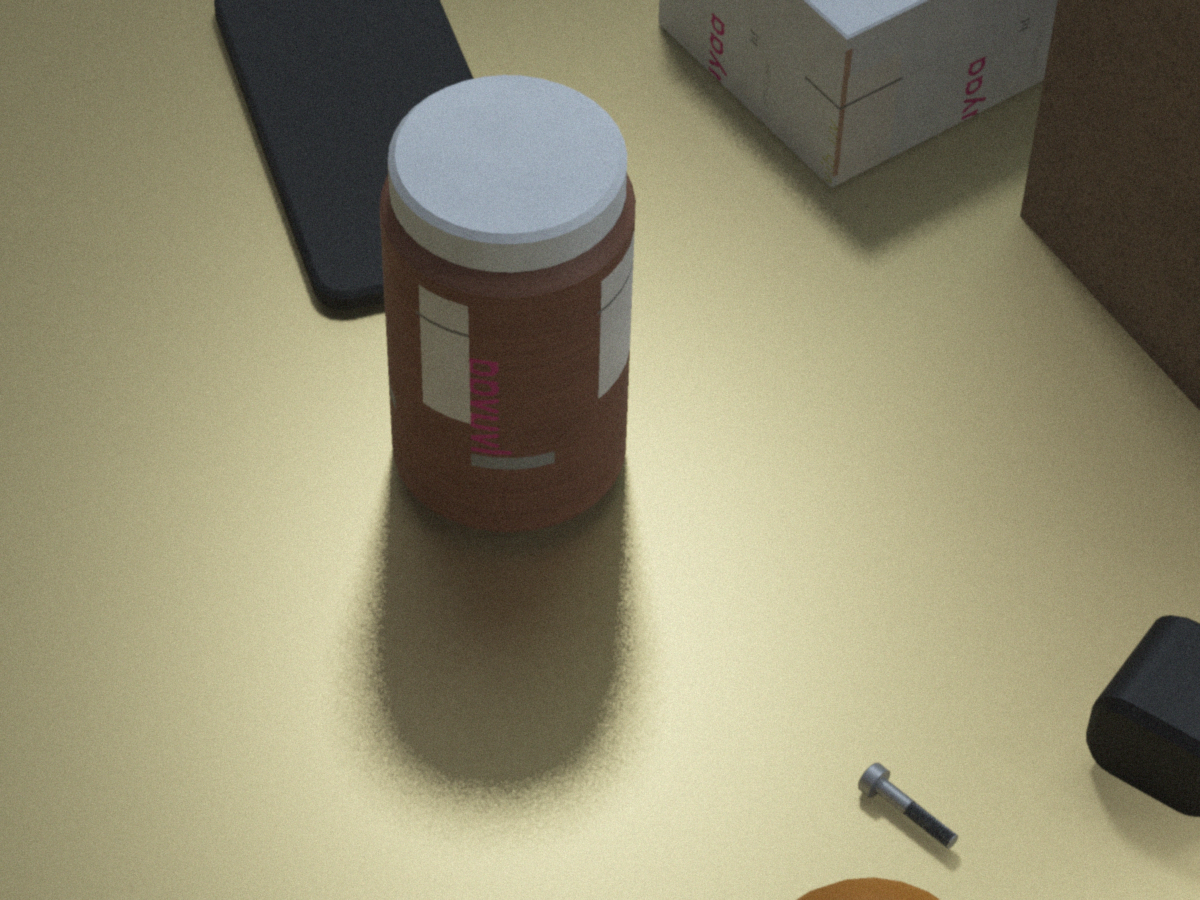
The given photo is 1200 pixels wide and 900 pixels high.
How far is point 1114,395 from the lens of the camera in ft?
3.18

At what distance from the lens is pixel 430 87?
1.04 meters

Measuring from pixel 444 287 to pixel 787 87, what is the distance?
215mm

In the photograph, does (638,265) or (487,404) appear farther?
(638,265)

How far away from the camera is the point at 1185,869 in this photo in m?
0.86

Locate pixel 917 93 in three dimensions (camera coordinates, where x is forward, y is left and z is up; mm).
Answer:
(1020, -104, 117)

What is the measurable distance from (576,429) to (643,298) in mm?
108

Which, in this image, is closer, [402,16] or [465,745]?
[465,745]

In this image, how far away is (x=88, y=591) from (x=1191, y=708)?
1.051 ft

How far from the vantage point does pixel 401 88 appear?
1.04 meters

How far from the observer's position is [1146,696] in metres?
0.85

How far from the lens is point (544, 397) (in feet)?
2.88

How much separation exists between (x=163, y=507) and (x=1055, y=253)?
11.82 inches

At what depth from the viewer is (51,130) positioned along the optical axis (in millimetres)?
1038

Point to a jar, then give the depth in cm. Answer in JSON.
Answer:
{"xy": [508, 301], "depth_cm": 84.6}

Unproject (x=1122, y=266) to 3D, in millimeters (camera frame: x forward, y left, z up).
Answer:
(975, -164, 58)

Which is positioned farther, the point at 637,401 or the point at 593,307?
the point at 637,401

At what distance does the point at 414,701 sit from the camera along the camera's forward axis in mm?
890
